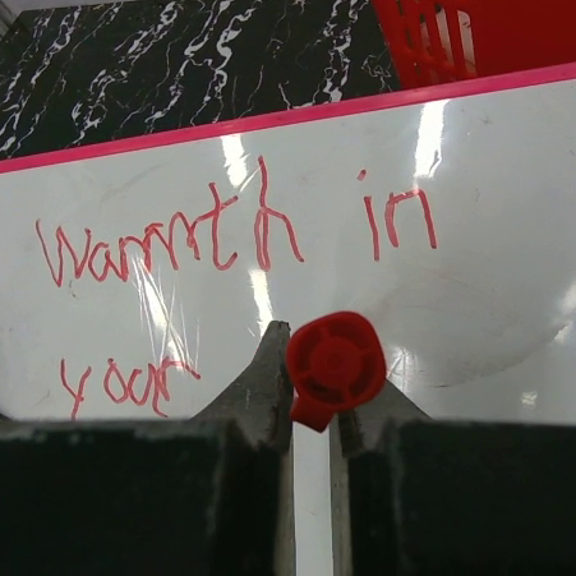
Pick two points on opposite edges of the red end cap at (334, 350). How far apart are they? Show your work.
Physical size ≈ 1.6 cm
Endpoints: (331, 314), (340, 410)
Size in the image = √((340 − 331)² + (410 − 314)²) = 96 px
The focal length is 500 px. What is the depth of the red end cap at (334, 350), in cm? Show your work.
Depth = focal length × physical size / size in the image = 500 × 1.6 / 96 = 8.3 cm
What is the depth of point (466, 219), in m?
0.199
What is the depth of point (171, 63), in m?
0.565
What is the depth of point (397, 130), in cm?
20.1
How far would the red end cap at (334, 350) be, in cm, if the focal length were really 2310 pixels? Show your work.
Depth = focal length × physical size / size in the image = 2310 × 1.6 / 96 = 38.5 cm
